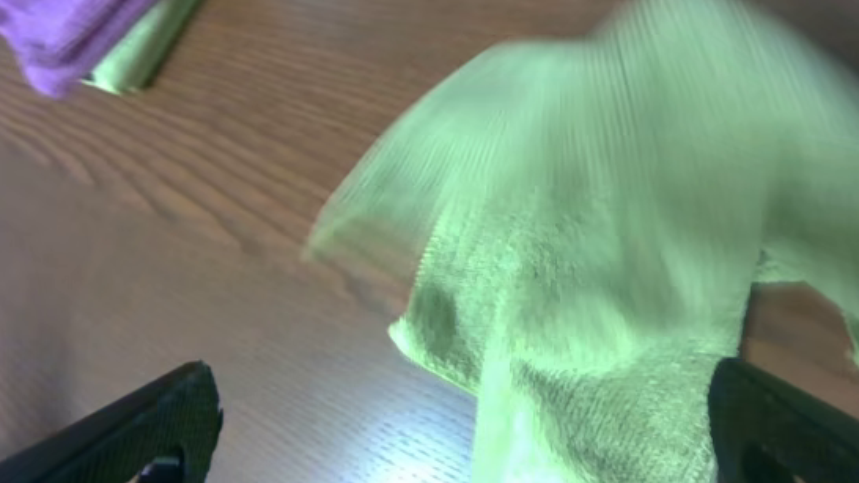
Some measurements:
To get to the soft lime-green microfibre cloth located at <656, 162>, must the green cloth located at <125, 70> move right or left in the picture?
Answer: right
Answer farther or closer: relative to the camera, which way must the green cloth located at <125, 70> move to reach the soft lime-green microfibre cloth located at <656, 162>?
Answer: closer
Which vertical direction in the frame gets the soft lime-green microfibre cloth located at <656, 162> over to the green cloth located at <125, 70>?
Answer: up
